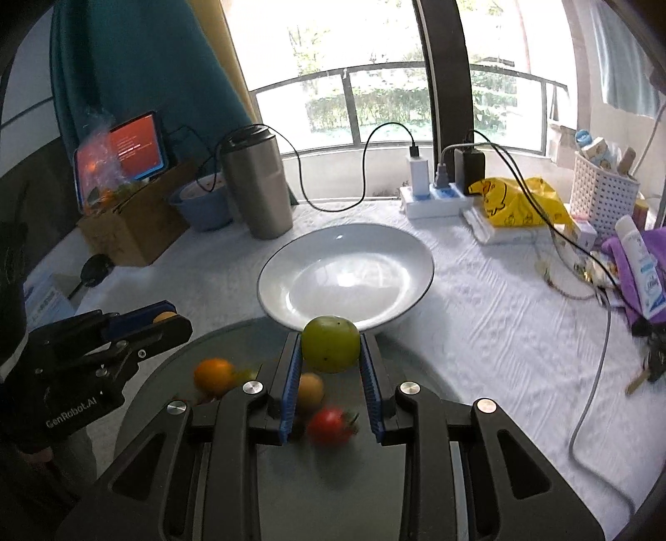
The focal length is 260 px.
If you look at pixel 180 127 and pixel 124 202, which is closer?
pixel 124 202

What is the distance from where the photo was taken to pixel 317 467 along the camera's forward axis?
0.134 m

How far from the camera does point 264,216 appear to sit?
36.7cm

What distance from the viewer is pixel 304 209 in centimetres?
45.4

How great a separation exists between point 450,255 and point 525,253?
0.342ft

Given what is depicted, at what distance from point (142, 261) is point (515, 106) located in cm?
231.9

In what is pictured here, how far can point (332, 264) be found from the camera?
30.1cm

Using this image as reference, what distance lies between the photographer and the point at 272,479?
130mm

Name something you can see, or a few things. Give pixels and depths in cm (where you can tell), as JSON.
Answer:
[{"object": "orange tablet screen", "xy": [133, 150], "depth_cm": 40.5}, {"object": "white tube", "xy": [643, 273]}, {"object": "wide white ceramic plate", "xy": [418, 266], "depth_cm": 24.7}, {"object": "yellow plastic bag", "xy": [520, 202], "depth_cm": 23.9}]

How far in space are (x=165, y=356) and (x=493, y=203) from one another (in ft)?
1.424

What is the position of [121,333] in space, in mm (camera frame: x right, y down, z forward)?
(-140, 41, 127)

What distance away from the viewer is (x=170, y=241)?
44.7 centimetres

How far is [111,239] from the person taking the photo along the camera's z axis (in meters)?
0.370

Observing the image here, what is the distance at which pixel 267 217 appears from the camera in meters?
0.368

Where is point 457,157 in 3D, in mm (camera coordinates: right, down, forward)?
(193, -173, 324)

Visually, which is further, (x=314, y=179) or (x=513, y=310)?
(x=314, y=179)

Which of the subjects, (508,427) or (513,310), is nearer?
(508,427)

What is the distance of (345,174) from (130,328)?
6.201 feet
